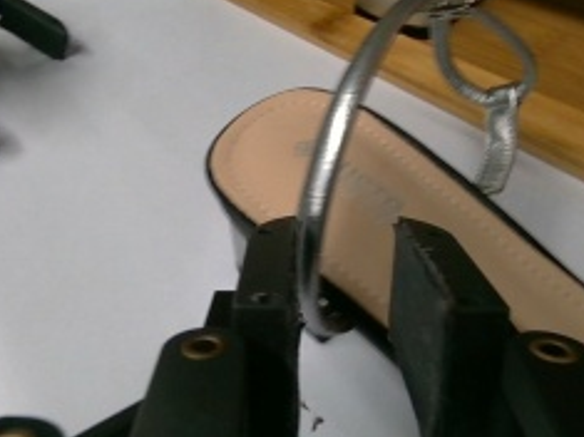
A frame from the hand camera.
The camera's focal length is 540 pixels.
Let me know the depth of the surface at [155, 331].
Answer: 18.8 centimetres
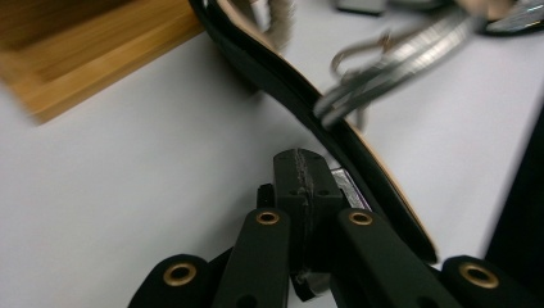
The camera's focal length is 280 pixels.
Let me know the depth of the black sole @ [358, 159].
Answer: 9.4 centimetres
